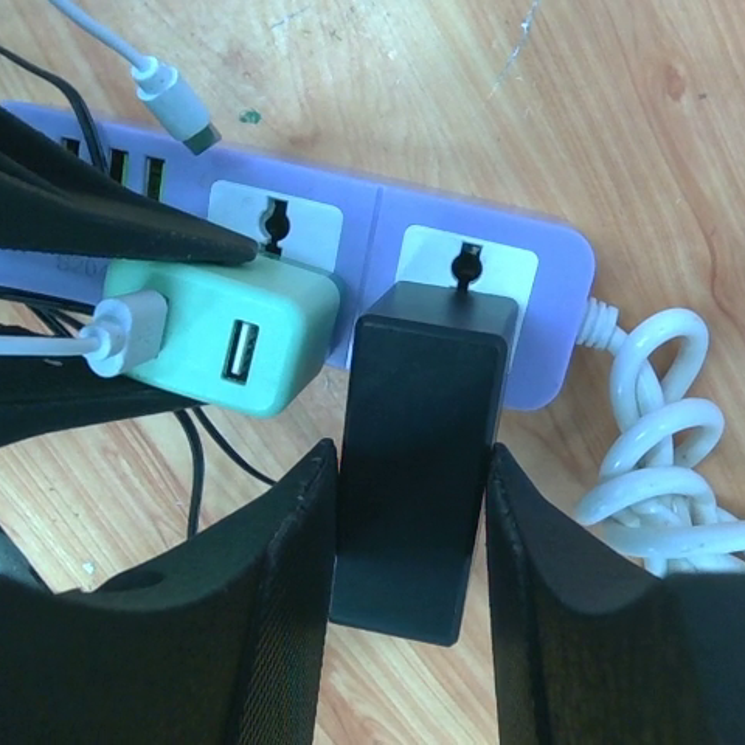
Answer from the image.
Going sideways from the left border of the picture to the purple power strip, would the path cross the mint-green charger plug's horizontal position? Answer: Yes
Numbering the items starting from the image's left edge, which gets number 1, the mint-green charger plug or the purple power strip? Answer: The mint-green charger plug
